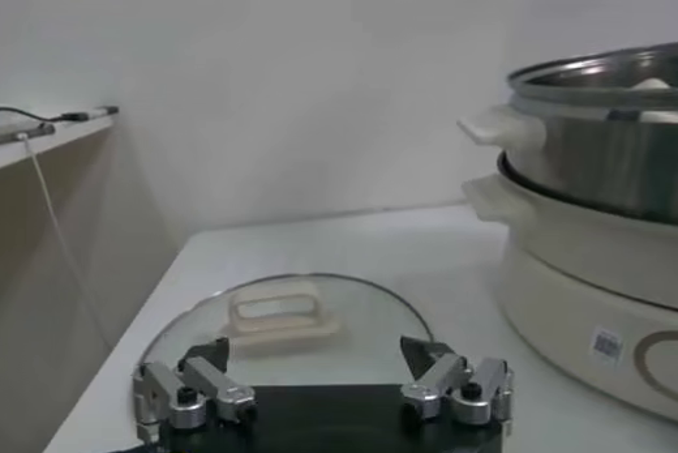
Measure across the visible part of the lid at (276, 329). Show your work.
Real size ≈ 27.9 cm
Opposite edges: (166, 329), (428, 329)
Size in the image = 428 − 166 = 262 px
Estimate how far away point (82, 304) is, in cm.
83.9
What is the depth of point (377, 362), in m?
0.39
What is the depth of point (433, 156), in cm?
66.8
